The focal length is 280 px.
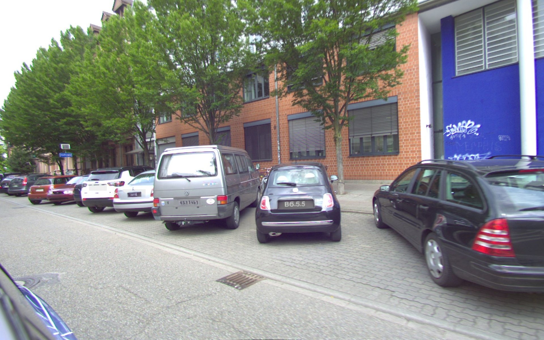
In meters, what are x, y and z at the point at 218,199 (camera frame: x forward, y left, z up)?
(6.00, 1.05, -0.64)

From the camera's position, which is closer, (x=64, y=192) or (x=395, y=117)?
(x=395, y=117)

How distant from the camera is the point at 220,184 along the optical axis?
599cm

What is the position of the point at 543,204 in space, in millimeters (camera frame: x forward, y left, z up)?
(2427, -2363, -298)

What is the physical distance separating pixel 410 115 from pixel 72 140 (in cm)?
2764

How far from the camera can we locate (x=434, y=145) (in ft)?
45.6

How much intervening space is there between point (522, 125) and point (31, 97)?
3075 cm

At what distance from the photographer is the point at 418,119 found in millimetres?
11834

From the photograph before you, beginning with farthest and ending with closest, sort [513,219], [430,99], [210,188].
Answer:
[430,99]
[210,188]
[513,219]

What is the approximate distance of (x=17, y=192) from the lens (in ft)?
65.9

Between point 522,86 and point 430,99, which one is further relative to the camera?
point 430,99

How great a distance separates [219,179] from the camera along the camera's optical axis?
5.99 m

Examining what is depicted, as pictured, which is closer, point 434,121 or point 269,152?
point 434,121

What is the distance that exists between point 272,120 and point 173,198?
1158cm

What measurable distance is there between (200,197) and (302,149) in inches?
407

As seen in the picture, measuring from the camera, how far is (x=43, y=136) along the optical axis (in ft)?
95.0

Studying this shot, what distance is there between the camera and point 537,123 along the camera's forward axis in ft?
32.0

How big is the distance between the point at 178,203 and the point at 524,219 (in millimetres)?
5609

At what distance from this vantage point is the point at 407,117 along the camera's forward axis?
476 inches

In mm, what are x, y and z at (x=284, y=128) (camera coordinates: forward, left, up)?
(16317, -981, 2281)

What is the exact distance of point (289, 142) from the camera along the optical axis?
53.4ft

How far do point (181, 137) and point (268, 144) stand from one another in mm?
9351

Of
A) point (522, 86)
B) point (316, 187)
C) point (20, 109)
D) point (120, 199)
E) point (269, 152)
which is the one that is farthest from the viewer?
point (20, 109)
